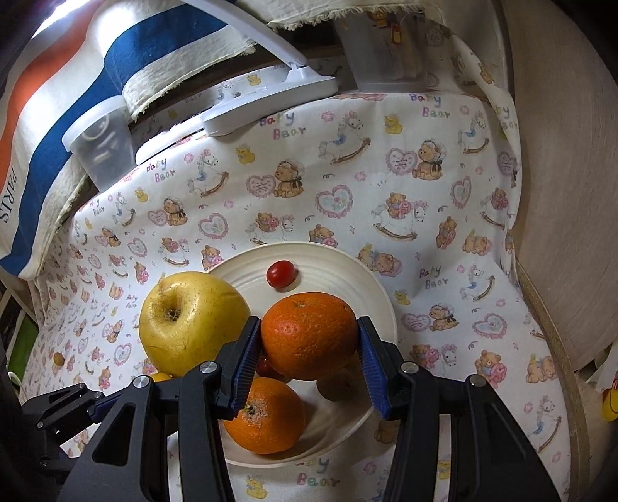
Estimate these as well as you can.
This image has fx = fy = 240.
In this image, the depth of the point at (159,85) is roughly 0.170 meters.
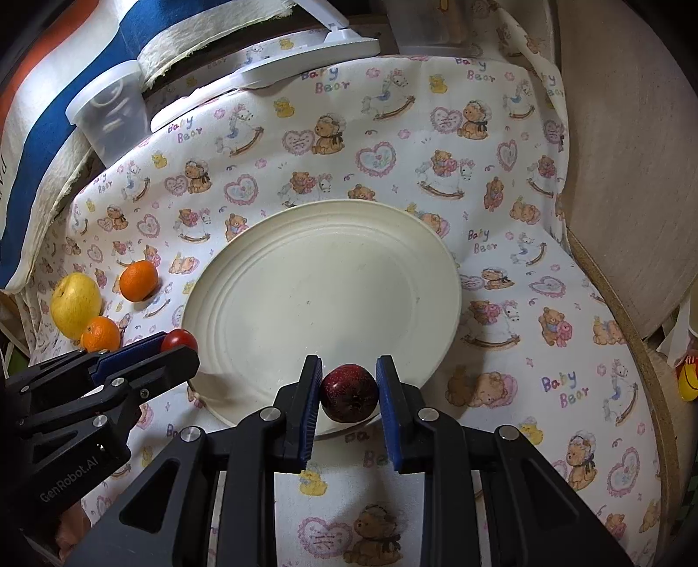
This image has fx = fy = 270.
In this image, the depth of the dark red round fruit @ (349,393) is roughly 0.104 meters.
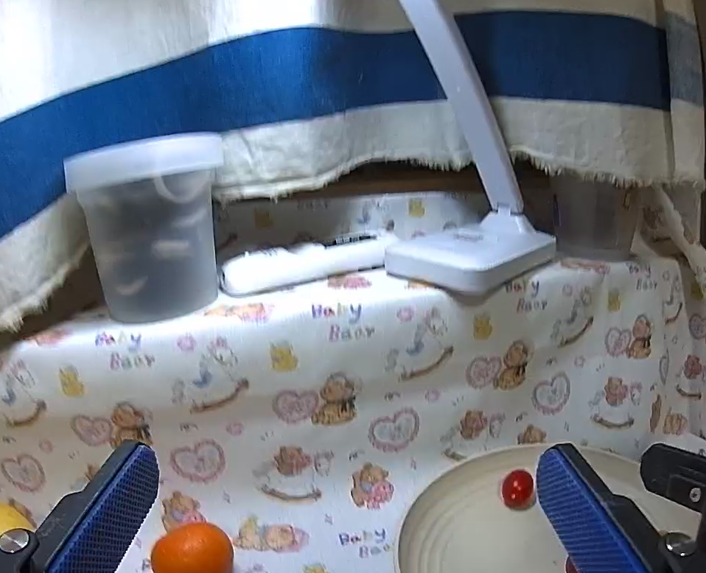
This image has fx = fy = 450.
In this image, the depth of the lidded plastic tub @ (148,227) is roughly 0.241 meters.
